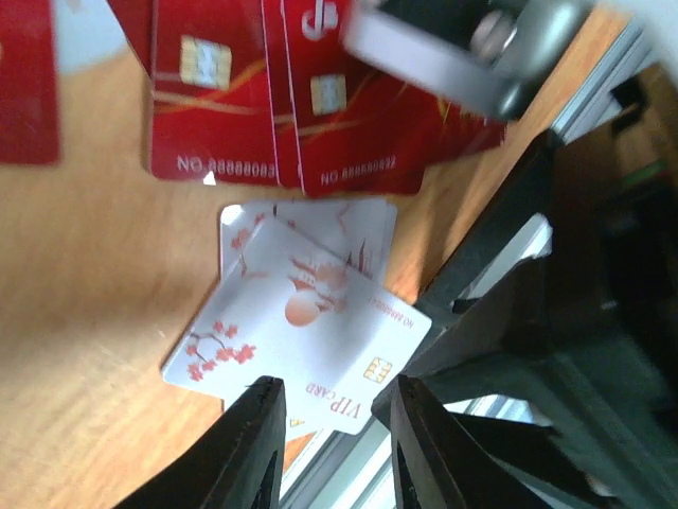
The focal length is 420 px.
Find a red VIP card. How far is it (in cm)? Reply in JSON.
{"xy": [213, 126], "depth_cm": 9.8}
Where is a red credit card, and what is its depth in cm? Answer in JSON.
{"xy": [368, 127], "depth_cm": 12.1}
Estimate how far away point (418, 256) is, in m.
0.151
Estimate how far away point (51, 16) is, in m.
0.076
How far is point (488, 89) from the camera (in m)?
0.072
